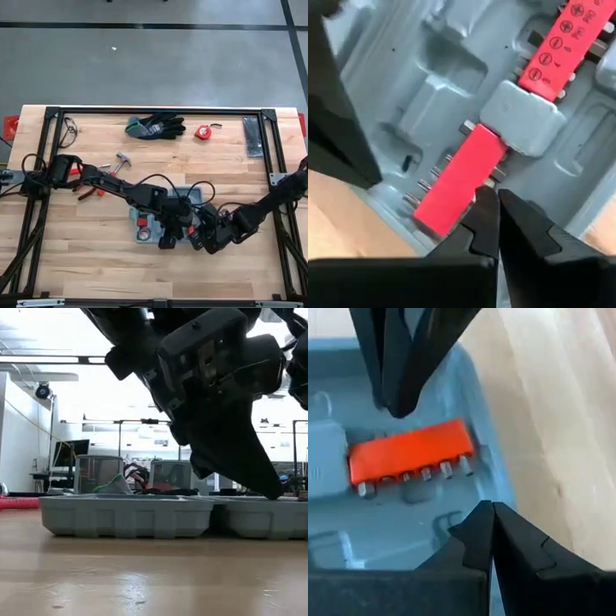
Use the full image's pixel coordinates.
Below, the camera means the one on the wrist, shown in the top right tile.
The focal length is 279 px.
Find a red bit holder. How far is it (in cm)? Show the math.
Pixel: (457, 181)
Opposite edges: (427, 227), (493, 134)
Span in pixels = sqrt((493 - 427)^2 + (227 - 134)^2) = 114 px
Real span: about 5.3 cm
Distance from the camera = focal length * real span / span in pixels = 279 * 5.3 / 114 = 13.0 cm
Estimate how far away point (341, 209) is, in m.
0.17
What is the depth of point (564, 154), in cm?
12.6
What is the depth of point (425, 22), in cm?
14.1
